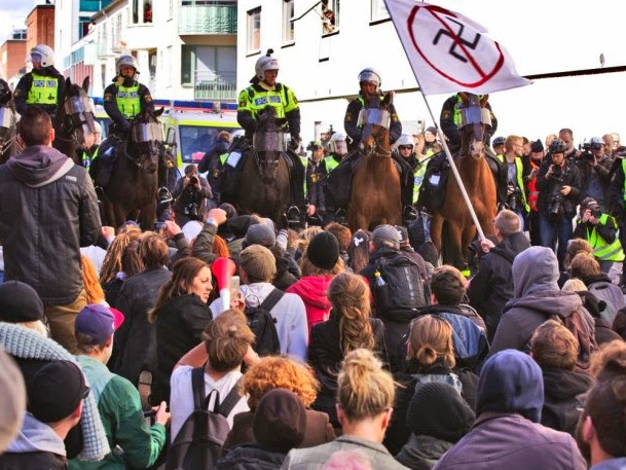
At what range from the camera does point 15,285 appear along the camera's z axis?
6004 millimetres

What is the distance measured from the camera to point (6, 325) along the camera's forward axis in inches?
213

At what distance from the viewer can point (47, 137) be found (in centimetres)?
832

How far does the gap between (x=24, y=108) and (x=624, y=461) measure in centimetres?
1335

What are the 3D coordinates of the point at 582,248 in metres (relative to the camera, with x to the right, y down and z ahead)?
(2.09, 0.10, 10.49)

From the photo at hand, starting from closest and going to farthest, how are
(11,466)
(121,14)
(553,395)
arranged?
(11,466)
(553,395)
(121,14)

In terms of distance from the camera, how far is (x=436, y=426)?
203 inches

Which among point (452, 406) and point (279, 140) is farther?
point (279, 140)

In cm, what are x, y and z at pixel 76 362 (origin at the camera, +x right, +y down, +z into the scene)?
(-94, 51, 543)

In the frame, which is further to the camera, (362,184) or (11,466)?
(362,184)

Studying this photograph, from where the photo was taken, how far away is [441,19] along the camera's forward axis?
43.1 feet

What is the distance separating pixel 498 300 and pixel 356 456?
21.3ft

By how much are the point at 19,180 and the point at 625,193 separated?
11690 mm

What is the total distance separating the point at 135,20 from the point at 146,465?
65.9m

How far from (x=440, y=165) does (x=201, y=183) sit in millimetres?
5591

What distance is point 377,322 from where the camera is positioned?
737cm

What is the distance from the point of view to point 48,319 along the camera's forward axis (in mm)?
8381

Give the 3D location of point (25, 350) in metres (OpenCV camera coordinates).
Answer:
(-1.11, 0.45, 5.28)

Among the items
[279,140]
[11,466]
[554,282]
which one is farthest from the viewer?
[279,140]

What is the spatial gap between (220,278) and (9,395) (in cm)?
553

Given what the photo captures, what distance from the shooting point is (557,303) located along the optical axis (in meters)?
7.23

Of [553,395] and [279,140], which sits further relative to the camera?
[279,140]

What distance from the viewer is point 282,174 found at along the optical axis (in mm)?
16160
